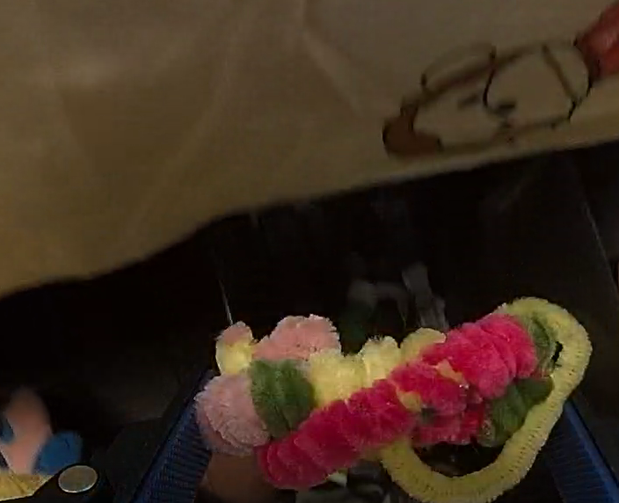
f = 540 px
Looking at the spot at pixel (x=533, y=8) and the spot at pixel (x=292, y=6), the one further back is the spot at pixel (x=533, y=8).
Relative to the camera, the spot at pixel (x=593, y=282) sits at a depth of 10.5 inches.
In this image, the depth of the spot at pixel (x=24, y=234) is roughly 5.9 inches.
